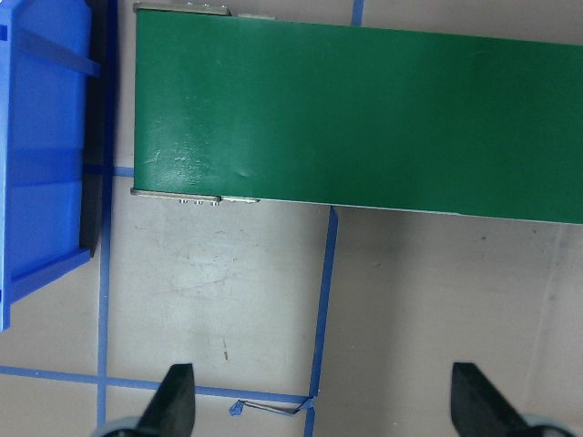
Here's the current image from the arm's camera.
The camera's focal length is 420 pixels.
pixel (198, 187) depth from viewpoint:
374 millimetres
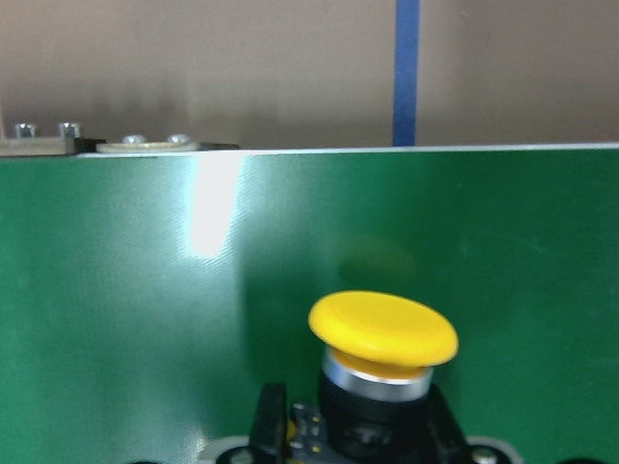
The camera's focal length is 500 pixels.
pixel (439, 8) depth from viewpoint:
213 millimetres
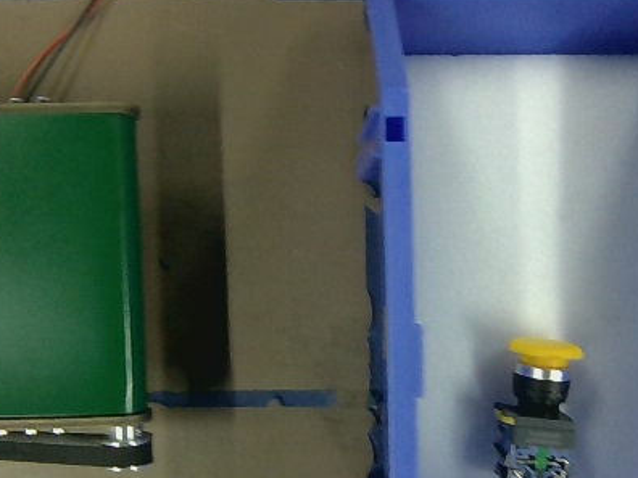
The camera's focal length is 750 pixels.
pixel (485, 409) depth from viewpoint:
414 millimetres
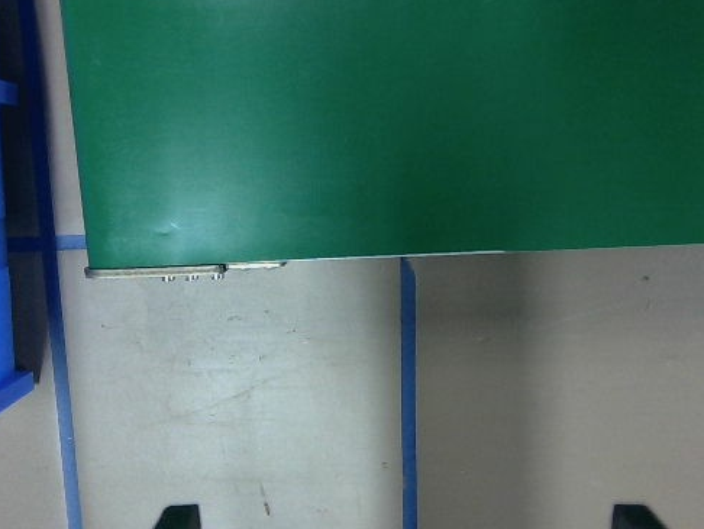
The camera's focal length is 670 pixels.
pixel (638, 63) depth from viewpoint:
365 millimetres
